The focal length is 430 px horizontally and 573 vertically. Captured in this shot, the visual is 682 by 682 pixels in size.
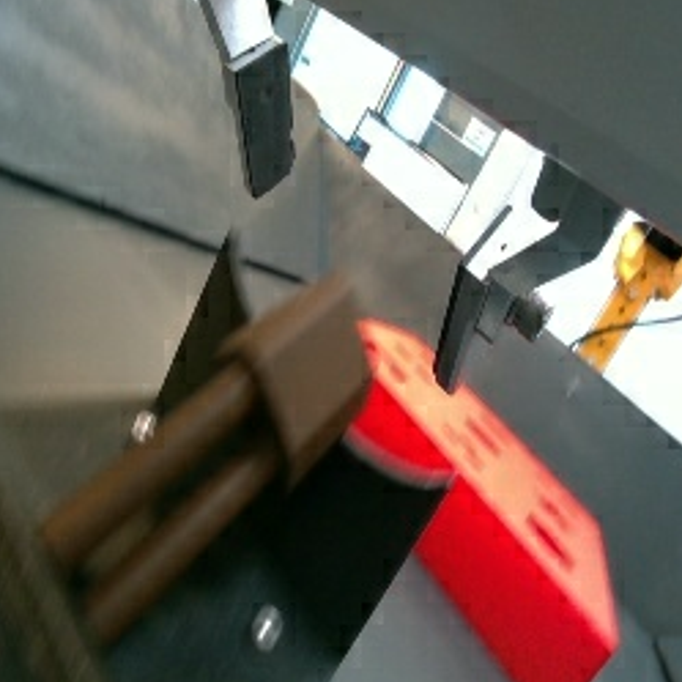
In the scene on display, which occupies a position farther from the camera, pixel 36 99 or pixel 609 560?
pixel 609 560

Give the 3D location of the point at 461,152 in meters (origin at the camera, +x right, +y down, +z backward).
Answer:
(0.728, -0.858, -2.589)

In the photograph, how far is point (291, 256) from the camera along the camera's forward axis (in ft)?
1.813

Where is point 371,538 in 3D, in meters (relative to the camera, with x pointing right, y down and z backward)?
(0.011, 0.053, -0.152)

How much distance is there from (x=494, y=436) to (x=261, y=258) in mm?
285

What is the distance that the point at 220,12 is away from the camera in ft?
0.431

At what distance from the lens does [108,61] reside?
13.02 inches

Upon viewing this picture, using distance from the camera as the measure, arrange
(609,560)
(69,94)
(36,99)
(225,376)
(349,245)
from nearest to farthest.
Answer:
(225,376) < (36,99) < (69,94) < (609,560) < (349,245)

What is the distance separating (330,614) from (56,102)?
1.008 ft

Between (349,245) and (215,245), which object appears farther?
(349,245)

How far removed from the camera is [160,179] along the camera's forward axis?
365 millimetres

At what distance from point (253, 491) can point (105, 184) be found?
271 millimetres

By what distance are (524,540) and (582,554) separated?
0.091m

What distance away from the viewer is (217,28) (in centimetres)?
13.3

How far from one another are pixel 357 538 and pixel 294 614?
0.033 meters

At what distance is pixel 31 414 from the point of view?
0.474 feet

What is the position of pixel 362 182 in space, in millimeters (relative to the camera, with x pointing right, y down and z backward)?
(33, -181, -647)

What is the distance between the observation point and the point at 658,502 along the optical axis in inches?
18.57

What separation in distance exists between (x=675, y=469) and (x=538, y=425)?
13.9 centimetres

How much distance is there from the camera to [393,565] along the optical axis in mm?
149

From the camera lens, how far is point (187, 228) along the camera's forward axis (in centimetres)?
38.7

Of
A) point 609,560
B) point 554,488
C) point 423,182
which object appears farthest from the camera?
point 423,182

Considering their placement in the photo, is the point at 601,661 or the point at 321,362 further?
the point at 601,661
